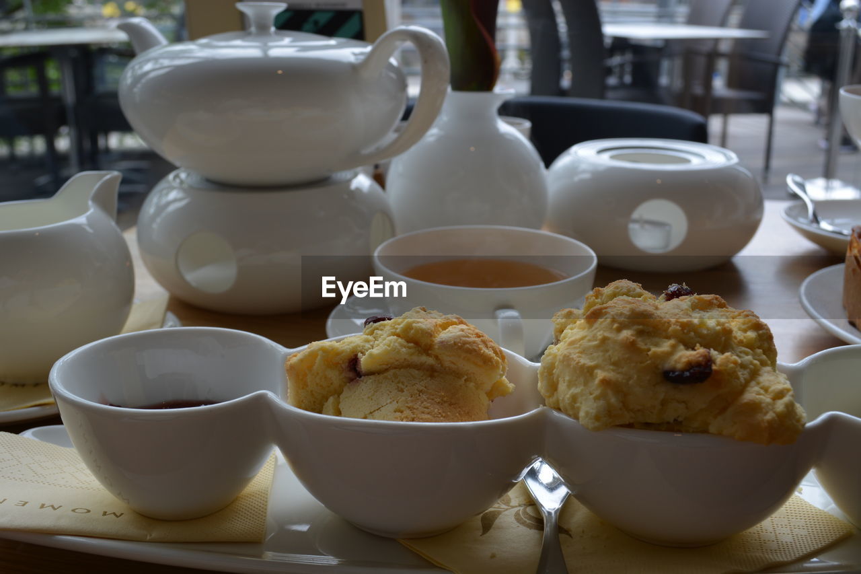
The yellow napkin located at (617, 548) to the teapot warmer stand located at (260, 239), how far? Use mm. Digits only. 259
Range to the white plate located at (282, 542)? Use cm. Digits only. 40.2
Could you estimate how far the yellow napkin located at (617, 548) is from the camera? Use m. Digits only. 0.396
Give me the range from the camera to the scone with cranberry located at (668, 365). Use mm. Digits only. 378
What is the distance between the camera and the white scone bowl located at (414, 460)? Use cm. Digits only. 38.0
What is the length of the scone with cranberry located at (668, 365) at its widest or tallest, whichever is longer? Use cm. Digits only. 7.8
